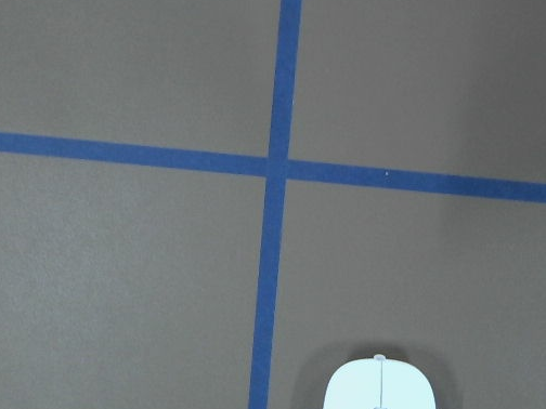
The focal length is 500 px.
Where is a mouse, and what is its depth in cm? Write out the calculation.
Position in the image: (377, 386)
Endpoints: (328, 385), (430, 385)
Apparent size = 430 − 328 = 102 px
Real size ≈ 5.2 cm
Depth = focal length × real size / apparent size = 500 × 5.2 / 102 = 25.5 cm
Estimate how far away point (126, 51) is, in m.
0.249
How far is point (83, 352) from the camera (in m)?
0.271
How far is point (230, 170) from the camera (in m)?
0.258
